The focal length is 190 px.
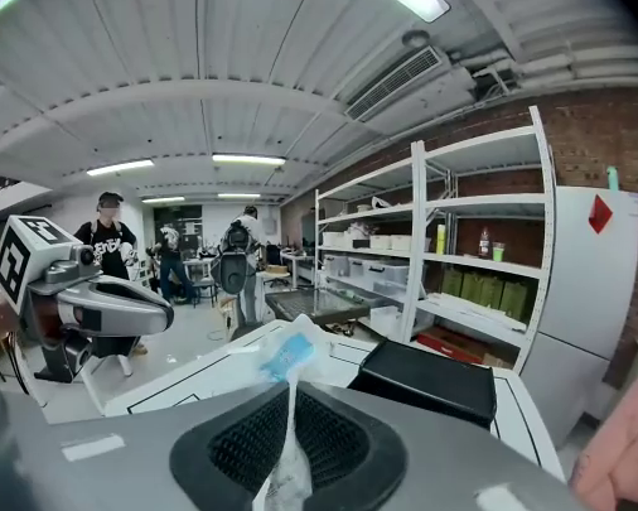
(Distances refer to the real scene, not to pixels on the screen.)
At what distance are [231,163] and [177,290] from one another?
119.36 inches

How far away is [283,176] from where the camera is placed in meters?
5.130

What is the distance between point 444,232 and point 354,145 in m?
2.759

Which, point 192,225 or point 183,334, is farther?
point 192,225

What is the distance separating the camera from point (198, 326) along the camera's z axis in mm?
2154

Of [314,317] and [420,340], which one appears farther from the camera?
[420,340]

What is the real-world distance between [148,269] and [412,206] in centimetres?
607.6

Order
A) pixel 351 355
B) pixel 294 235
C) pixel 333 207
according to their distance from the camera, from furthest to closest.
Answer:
pixel 294 235 > pixel 333 207 > pixel 351 355

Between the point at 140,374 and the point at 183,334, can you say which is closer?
the point at 140,374

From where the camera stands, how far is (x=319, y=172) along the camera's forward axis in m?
4.803

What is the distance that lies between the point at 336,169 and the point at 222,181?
3.317 metres

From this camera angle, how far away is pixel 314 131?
3025 millimetres

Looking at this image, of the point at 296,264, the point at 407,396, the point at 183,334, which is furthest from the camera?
the point at 296,264

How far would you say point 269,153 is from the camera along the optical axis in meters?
3.702

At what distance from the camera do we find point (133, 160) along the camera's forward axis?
2194 mm

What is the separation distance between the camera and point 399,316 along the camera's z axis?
187.3 cm

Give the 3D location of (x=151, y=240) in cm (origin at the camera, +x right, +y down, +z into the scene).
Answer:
(-541.7, -70.0, 492.0)

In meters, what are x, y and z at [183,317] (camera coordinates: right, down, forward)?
(-2.076, 0.902, 2.373)

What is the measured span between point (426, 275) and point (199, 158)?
4551 millimetres

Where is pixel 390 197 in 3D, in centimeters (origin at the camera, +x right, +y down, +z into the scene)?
(105.3, -86.7, 277.7)

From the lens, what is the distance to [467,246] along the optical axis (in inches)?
69.68

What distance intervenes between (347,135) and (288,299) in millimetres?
3072

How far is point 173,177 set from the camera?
4046 millimetres
